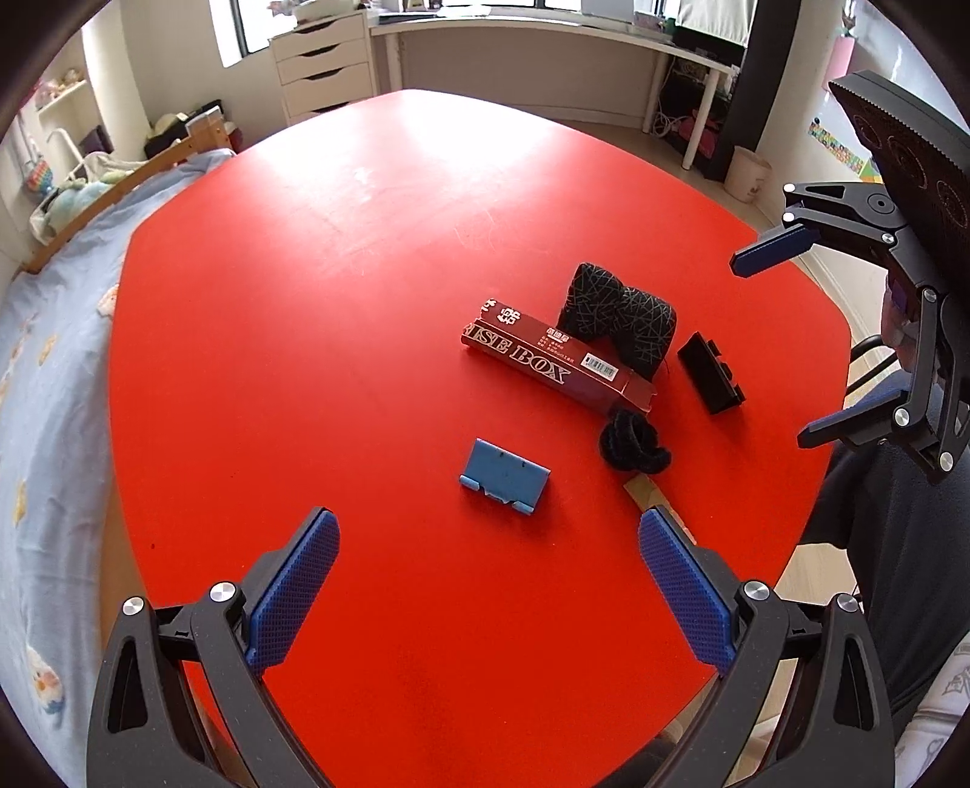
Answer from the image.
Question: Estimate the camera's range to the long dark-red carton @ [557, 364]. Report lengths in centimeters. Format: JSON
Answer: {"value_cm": 16.5}

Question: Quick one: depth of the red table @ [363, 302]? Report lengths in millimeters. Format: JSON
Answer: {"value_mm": 201}

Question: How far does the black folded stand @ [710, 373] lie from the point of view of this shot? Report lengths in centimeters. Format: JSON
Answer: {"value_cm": 16.6}

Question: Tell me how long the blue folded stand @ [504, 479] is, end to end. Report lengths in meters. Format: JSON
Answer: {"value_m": 0.032}

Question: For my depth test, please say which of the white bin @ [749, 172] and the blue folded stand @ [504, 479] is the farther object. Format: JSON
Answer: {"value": "white bin"}

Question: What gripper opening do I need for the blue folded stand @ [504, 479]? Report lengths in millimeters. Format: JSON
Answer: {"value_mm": 20}

